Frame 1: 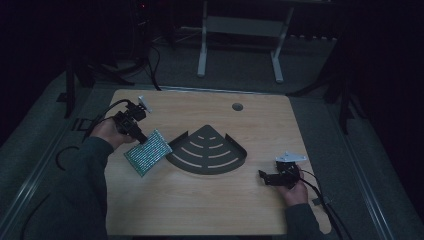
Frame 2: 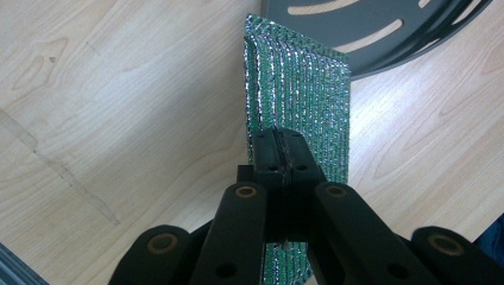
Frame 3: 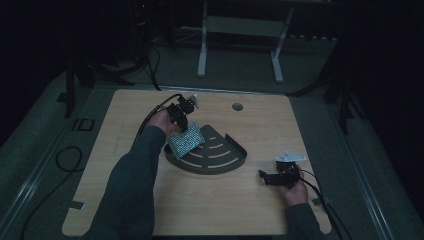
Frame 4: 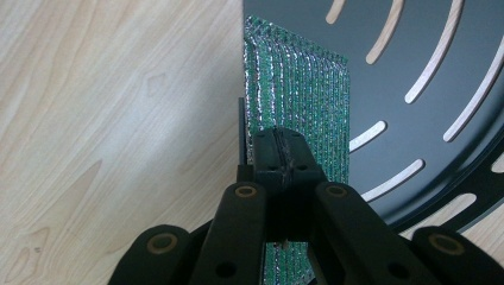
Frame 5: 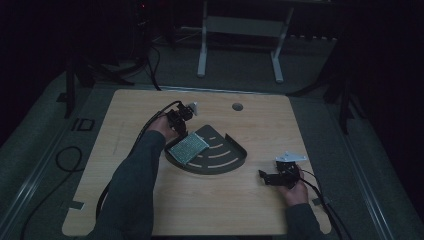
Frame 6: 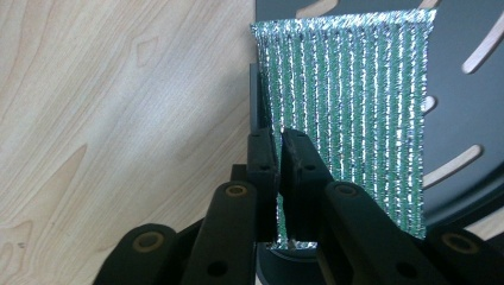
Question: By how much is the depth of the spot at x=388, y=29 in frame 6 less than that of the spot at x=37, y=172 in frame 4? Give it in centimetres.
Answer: 9.0 cm

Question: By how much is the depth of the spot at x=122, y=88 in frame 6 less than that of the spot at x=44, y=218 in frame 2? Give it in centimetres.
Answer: 6.3 cm

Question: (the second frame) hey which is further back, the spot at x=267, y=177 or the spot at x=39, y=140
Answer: the spot at x=39, y=140

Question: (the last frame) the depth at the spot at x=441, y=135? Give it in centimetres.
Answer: 15.1 cm

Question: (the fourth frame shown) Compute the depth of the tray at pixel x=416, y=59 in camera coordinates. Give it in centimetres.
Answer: 18.4 cm

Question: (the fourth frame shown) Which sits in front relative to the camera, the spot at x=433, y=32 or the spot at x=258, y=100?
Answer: the spot at x=258, y=100

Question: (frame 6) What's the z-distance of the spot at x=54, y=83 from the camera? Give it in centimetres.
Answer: 16.4 cm

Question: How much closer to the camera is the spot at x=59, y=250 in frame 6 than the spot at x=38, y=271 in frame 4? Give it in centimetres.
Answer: 2.8 cm

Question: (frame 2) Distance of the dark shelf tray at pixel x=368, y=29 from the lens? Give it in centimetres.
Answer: 23.6 cm

